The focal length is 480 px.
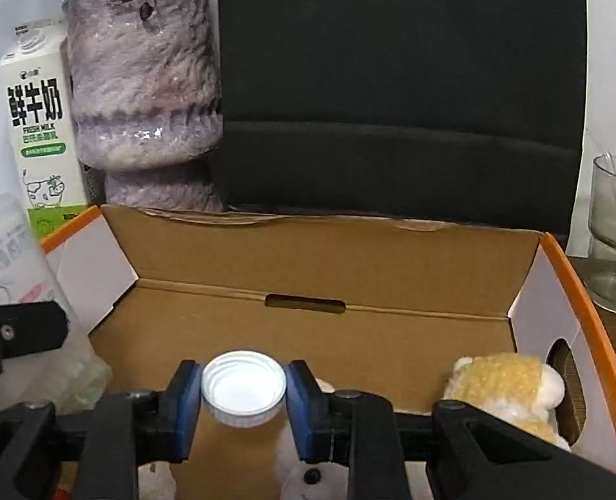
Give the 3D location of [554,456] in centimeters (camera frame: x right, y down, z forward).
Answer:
(4.4, 3.5, 6.9)

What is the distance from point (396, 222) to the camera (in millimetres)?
310

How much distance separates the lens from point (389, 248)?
1.042ft

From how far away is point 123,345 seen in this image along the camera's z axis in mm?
308

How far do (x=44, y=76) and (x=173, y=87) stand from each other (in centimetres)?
14.2

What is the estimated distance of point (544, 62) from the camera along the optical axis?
265mm

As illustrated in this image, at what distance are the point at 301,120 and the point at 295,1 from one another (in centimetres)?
8.4

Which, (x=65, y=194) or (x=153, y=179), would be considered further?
(x=65, y=194)

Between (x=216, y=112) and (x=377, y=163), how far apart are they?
5.79 inches

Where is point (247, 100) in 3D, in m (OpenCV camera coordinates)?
(-0.041, -0.106, 0.327)

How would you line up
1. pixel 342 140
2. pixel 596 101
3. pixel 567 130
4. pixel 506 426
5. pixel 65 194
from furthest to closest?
pixel 65 194
pixel 596 101
pixel 342 140
pixel 567 130
pixel 506 426

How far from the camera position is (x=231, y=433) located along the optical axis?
243 mm

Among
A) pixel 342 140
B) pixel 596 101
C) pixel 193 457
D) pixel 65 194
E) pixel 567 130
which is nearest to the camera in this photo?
pixel 193 457

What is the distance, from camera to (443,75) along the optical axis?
0.968ft

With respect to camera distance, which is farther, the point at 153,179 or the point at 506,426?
the point at 153,179

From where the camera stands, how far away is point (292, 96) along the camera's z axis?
1.055 feet

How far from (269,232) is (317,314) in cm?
6.8

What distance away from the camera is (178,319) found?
33.6 cm

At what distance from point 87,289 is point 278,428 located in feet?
0.574

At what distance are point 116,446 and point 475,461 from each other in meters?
0.059

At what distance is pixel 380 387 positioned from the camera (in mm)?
273

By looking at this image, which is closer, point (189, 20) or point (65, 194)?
point (189, 20)

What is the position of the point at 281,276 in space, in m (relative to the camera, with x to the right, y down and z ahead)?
(-0.019, 0.019, 0.346)
